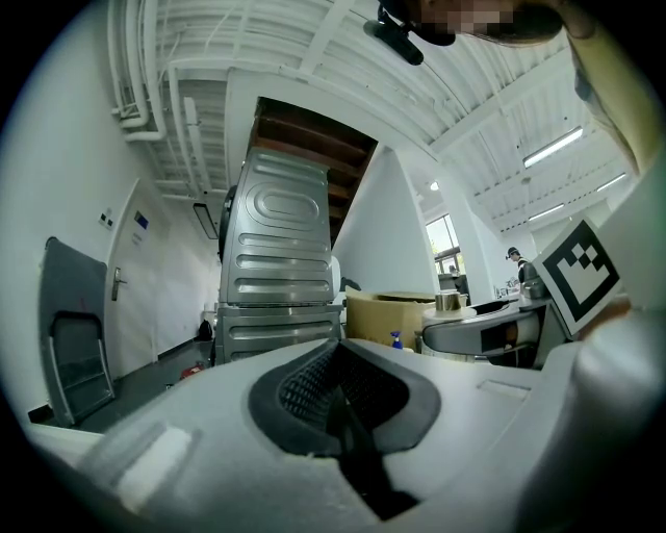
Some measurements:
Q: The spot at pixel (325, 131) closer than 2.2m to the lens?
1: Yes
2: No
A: 1: Yes
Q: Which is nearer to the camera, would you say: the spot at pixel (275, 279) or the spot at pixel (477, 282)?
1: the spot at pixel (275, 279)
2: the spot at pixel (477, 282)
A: 1: the spot at pixel (275, 279)
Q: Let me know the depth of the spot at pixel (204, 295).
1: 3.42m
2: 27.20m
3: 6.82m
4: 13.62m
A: 1: 3.42m
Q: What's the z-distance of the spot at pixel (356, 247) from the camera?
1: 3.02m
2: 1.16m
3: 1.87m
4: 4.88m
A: 3: 1.87m
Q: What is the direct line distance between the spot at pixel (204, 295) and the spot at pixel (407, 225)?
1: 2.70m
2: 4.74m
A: 2: 4.74m
